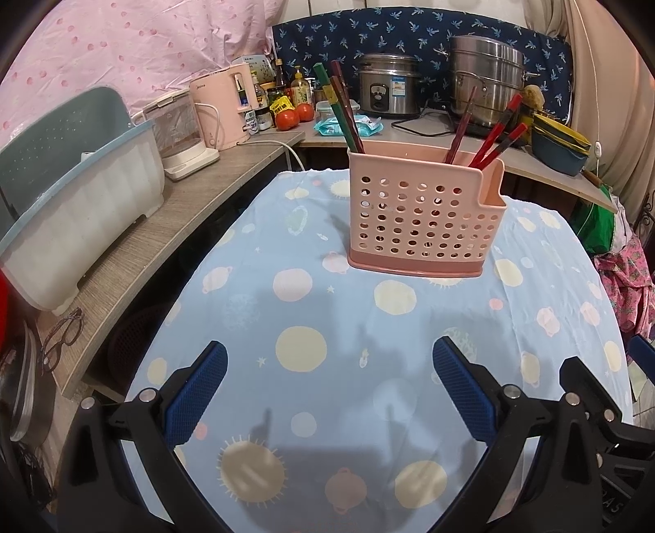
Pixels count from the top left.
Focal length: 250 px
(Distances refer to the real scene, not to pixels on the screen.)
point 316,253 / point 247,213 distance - 17.4cm
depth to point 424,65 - 79.3cm
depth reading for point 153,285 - 33.1cm
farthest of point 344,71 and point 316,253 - point 344,71
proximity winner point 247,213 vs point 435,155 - point 435,155
